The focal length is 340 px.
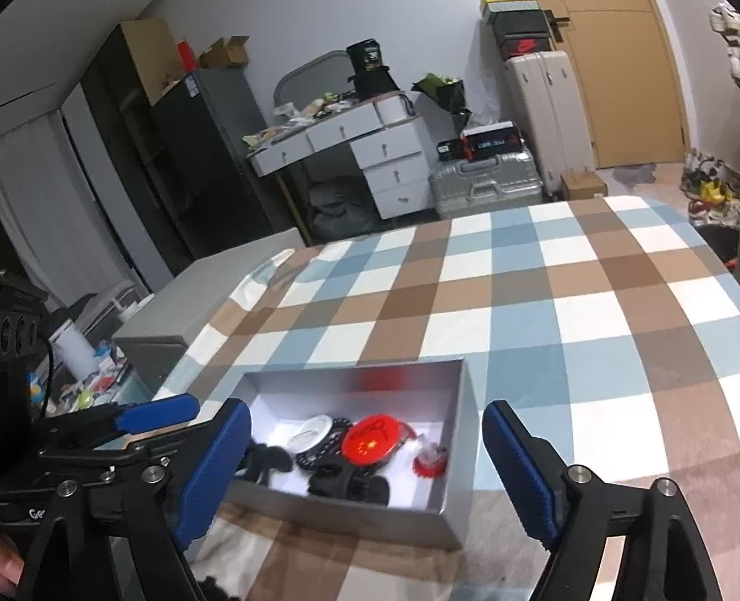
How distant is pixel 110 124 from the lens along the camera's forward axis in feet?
6.127

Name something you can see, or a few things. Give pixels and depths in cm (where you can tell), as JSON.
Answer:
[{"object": "black bead bracelet", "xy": [324, 449]}, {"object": "grey open box", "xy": [456, 413]}, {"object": "red round badge", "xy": [373, 438], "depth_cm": 21.0}, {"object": "checked tablecloth", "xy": [552, 314], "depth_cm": 27.6}]

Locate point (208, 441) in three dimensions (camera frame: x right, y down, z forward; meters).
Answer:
(-0.045, 0.039, 0.082)

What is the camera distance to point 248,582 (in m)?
0.160

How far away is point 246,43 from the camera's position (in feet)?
5.664

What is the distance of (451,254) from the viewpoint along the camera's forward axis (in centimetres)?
44.3

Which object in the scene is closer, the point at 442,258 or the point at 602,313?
the point at 602,313

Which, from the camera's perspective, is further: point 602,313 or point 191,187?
point 191,187

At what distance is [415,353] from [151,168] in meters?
2.634

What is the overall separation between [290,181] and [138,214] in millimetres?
1479

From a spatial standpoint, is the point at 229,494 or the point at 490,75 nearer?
the point at 229,494

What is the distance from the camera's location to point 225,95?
1.703 metres

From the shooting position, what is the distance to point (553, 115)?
1181 mm

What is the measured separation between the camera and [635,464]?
13.8 centimetres

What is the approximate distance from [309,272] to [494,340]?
36.8 cm

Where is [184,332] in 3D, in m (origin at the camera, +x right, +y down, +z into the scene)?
(-0.282, 0.047, 0.458)

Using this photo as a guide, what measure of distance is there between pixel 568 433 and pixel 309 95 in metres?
2.191

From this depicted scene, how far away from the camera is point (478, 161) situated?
125.9cm
